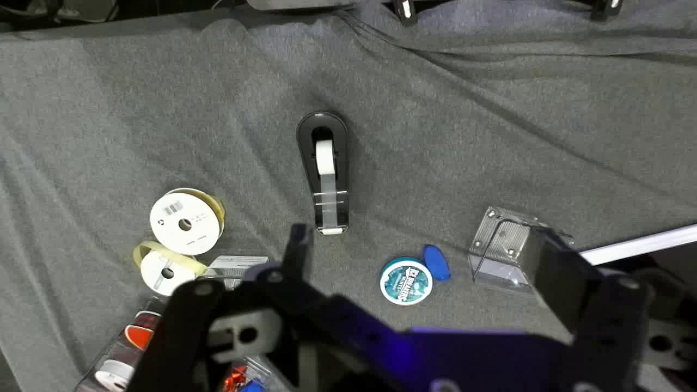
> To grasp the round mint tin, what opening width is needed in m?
0.080 m.
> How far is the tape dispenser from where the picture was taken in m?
0.510 m.
